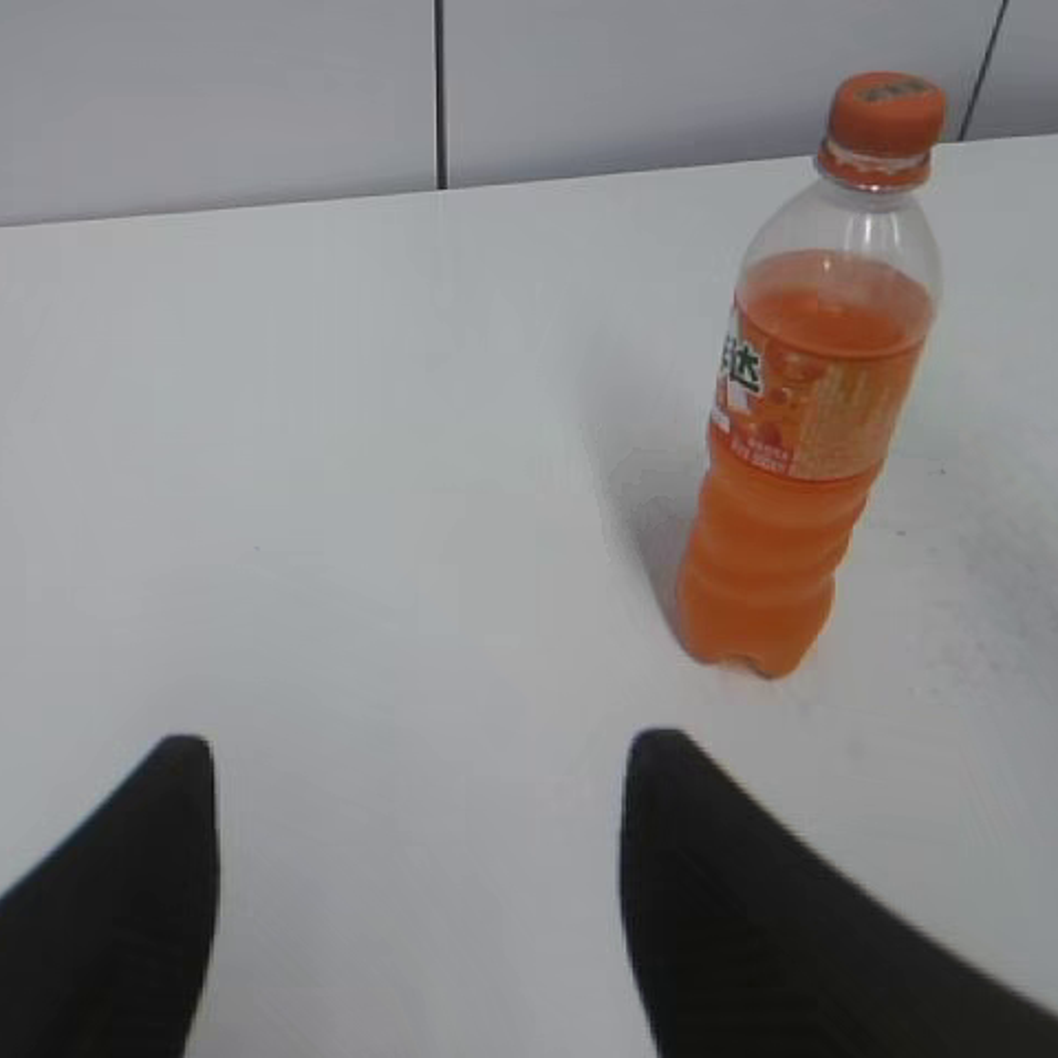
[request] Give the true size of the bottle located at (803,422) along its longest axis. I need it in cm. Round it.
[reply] 22 centimeters.
